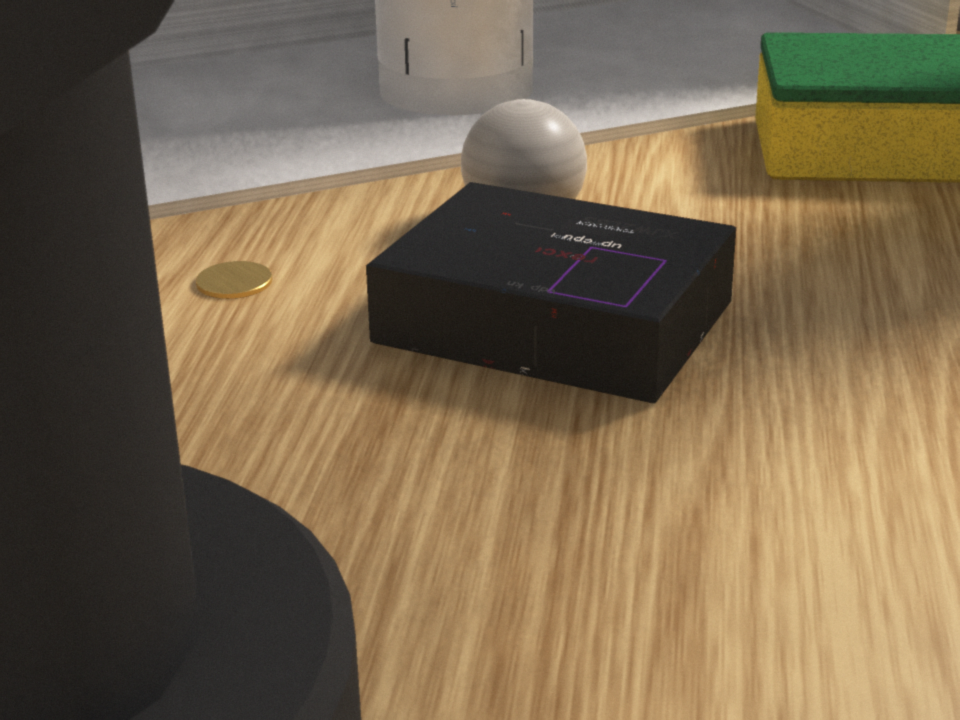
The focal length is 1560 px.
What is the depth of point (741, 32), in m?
0.71
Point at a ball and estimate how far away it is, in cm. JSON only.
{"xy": [525, 150], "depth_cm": 50.7}
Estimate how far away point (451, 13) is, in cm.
59.9
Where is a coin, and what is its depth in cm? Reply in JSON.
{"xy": [234, 279], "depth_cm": 49.7}
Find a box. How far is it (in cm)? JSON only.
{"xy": [554, 289], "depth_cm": 43.2}
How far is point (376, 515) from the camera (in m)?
0.38
